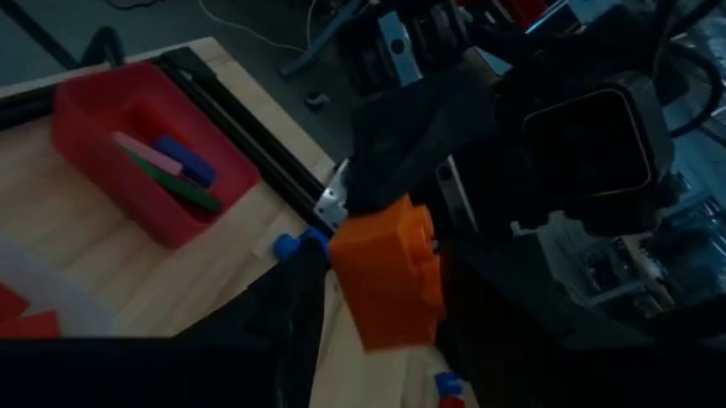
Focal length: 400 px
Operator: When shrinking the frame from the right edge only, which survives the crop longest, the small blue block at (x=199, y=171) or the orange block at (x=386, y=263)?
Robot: The small blue block
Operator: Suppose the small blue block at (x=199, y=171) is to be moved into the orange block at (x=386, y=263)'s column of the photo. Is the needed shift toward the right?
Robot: Yes
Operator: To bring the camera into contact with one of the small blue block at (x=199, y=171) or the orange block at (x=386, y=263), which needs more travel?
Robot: The small blue block
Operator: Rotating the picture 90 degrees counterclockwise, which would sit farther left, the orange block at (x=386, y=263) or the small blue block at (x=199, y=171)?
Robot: The small blue block
